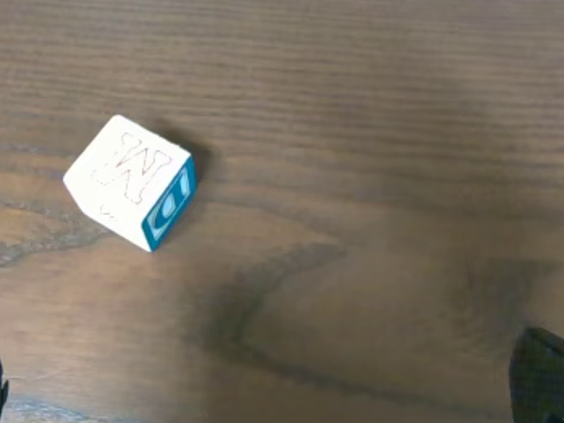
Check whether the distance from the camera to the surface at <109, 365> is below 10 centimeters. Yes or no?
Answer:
No.
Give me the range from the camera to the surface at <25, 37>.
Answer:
The surface at <25, 37> sits about 21 centimeters away.
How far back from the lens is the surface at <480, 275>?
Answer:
Close to 19 centimeters.
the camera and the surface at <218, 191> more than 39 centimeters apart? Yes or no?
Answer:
No.
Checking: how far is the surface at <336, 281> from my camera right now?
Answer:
It's about 18 centimeters away.
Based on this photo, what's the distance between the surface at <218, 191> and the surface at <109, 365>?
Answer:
It's about 7 centimeters.
